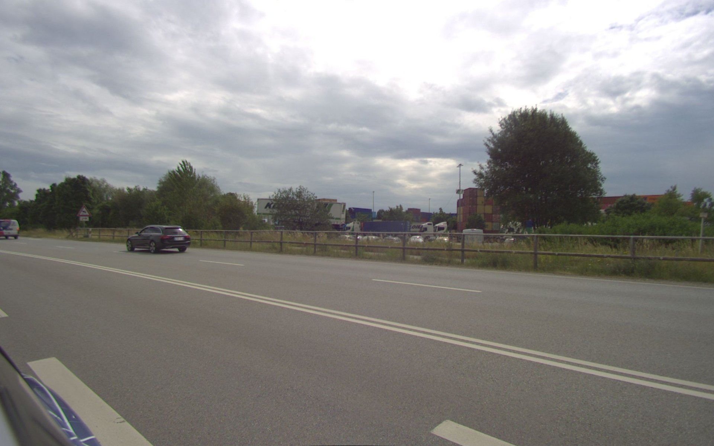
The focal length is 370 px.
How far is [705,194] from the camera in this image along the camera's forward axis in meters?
26.8

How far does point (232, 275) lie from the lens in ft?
36.6

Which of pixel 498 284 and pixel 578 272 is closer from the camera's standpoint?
pixel 498 284

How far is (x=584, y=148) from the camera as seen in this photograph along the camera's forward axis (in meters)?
33.8

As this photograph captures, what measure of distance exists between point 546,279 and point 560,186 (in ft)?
80.1

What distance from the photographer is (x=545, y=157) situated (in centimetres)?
3174

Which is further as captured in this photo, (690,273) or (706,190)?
(706,190)

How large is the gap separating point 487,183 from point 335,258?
82.9 ft

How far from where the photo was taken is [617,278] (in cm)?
969

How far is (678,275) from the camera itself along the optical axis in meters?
10.1

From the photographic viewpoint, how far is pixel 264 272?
11.8m

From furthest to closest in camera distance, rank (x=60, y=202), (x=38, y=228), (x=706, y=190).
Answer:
(x=38, y=228)
(x=60, y=202)
(x=706, y=190)

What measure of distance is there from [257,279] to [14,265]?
420 inches

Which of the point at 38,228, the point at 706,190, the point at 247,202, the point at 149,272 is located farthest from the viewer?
the point at 38,228

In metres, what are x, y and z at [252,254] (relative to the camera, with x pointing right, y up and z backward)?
(-5.10, -1.64, -19.11)

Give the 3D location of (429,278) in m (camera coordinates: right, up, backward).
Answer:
(2.16, -1.53, -10.33)

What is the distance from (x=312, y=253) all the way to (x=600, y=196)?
91.6ft

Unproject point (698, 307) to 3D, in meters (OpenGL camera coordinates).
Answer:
(6.04, -1.45, -6.46)

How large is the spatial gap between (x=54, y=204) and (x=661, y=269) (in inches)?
2901

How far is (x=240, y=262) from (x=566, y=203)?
28141 mm

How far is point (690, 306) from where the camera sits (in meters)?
6.56

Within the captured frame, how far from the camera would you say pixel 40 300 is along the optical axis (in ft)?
24.3

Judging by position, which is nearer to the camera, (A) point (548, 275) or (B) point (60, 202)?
(A) point (548, 275)
